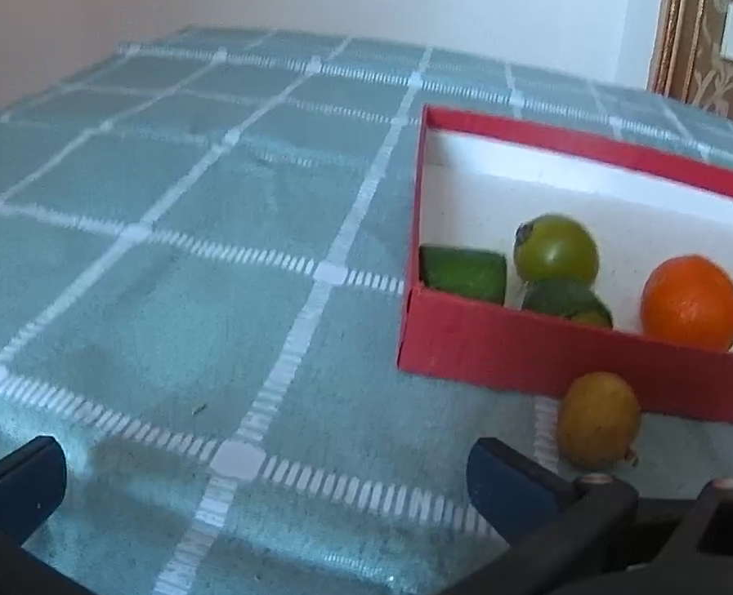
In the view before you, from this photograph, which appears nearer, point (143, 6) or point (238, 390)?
point (238, 390)

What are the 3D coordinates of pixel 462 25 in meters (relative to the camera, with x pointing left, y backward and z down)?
(-0.154, -0.838, -0.400)

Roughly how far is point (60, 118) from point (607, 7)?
826 millimetres

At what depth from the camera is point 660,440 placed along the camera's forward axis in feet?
0.624

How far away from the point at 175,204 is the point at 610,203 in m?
0.242

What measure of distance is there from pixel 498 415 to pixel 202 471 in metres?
0.095

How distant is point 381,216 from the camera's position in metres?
0.298

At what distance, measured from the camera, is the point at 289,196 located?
30.5 centimetres

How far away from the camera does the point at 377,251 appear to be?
27.0 cm

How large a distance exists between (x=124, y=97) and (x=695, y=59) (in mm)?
822

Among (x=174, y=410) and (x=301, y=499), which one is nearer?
(x=301, y=499)

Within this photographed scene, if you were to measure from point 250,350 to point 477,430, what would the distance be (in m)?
0.081

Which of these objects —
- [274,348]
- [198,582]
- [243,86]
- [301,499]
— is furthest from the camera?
[243,86]

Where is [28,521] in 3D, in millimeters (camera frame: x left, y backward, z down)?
(70, -108, 48)

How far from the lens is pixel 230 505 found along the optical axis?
15.3 centimetres

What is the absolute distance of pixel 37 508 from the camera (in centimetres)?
11.3

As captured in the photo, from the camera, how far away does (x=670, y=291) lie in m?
0.210

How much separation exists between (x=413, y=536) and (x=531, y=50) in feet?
2.875

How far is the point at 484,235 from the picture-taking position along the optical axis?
0.937ft

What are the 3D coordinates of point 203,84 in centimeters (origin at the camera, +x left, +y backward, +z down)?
(12.7, -45.4, -17.1)

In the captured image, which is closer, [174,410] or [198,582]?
[198,582]

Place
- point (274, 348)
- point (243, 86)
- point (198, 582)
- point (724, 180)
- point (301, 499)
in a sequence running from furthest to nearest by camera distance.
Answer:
point (243, 86) > point (724, 180) > point (274, 348) > point (301, 499) > point (198, 582)

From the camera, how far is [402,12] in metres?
0.821
